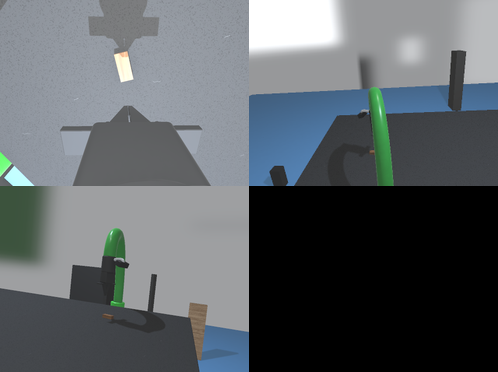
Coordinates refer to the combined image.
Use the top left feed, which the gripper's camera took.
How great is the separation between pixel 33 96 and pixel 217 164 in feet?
1.413

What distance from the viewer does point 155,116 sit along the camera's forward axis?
273mm

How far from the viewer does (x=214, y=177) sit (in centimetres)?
34.4

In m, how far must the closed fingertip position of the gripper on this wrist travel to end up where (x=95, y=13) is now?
0.153

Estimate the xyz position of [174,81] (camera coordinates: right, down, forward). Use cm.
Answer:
(9.1, -2.1, 24.8)

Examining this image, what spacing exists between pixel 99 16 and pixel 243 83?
0.282 metres

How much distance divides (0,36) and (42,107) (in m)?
0.131

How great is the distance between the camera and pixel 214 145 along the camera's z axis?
1.002 feet

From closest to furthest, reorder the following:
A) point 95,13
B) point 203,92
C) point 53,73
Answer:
point 95,13 < point 53,73 < point 203,92

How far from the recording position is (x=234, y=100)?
266mm

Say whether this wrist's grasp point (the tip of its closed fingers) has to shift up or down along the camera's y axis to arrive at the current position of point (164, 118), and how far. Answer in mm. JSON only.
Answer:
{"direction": "down", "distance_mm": 36}

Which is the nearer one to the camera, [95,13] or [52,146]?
[95,13]

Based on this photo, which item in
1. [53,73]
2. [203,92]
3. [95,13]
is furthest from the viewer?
[203,92]

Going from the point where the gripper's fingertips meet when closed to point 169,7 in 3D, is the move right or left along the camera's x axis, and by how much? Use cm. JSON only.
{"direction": "right", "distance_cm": 6.5}

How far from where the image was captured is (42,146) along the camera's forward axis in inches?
11.46

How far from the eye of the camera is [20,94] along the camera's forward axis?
0.811 ft

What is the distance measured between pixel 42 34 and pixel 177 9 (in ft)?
0.697

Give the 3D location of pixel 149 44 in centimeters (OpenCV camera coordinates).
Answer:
(4.1, -8.0, 22.3)

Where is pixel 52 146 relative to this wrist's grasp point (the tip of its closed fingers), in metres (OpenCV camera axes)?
(-0.159, 0.100, 0.138)

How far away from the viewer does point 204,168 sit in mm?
332

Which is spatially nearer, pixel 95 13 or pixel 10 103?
pixel 95 13

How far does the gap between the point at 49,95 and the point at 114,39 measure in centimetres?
15.6

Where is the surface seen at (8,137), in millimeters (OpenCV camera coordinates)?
(-240, 93, 280)

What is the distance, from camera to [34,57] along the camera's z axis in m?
0.225

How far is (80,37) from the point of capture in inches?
8.50

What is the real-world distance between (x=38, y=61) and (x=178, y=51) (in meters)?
0.236
